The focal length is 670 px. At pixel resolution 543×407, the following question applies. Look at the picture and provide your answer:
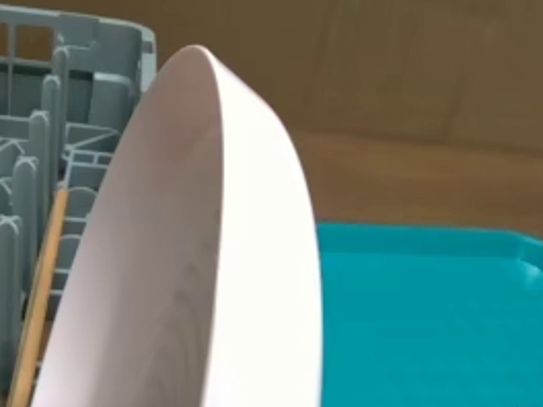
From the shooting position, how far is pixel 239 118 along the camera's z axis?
114mm

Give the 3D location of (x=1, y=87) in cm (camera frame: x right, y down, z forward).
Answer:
(-20.0, -8.6, 47.1)

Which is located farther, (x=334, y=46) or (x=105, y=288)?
(x=334, y=46)

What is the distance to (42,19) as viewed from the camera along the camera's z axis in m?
0.46

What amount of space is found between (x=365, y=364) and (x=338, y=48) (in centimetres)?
32.5

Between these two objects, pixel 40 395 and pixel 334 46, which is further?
pixel 334 46

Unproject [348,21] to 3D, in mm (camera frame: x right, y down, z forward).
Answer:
(65, -158, 594)

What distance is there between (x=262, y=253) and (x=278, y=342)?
0.51 inches

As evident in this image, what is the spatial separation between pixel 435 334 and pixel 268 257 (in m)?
0.34

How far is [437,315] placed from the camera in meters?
0.42

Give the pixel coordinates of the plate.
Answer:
(196,342)

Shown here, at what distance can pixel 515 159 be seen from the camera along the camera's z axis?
0.68 meters

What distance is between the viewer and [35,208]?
0.975 ft

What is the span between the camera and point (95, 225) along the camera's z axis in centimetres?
22.1

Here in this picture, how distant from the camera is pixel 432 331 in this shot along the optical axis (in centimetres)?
40.7

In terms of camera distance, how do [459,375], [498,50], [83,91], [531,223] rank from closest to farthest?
1. [459,375]
2. [83,91]
3. [531,223]
4. [498,50]

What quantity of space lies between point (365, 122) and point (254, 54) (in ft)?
0.42

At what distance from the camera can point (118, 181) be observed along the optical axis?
8.20 inches
